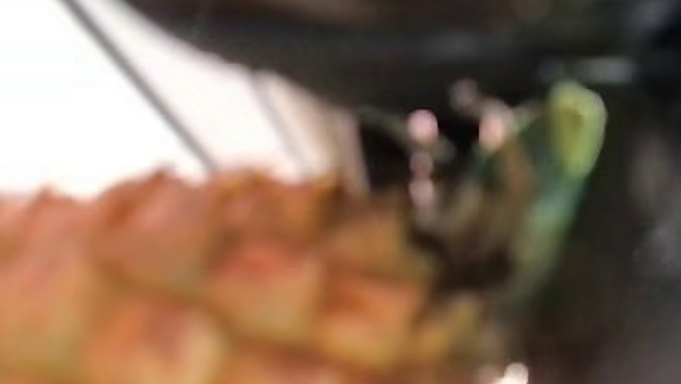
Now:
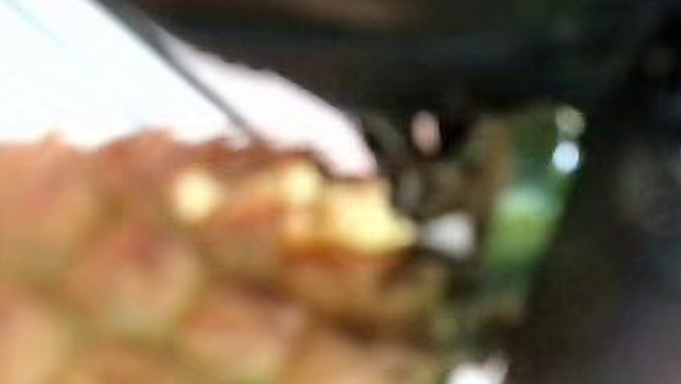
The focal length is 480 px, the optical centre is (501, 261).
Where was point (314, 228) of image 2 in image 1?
moved
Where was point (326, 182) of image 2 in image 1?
moved
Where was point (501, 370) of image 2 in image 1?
on the gripper
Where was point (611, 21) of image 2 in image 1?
on the gripper
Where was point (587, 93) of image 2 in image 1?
on the gripper
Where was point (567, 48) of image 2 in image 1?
on the gripper
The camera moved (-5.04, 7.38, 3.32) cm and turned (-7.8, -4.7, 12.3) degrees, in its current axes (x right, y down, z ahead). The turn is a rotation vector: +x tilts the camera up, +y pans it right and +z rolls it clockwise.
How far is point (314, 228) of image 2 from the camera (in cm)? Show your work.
In image 1: it moved, so can't triangulate
Estimated depth ≈ 8.7 cm
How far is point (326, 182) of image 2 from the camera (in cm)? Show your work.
In image 1: it moved, so can't triangulate
Estimated depth ≈ 9.1 cm
